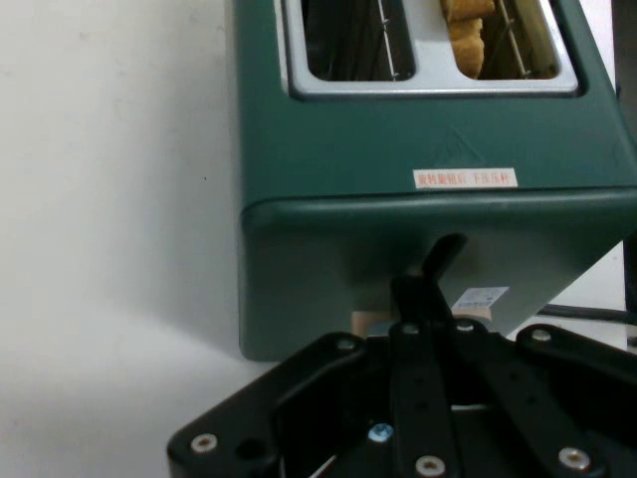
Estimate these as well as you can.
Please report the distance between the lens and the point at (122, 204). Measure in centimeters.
33.8 cm.
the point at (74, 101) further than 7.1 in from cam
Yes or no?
Yes.
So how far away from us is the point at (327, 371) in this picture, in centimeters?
13.2 cm.
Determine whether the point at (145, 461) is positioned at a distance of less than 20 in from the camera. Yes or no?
Yes.
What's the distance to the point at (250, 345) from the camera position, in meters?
0.271 m.
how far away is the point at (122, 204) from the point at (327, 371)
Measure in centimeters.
23.8 cm.
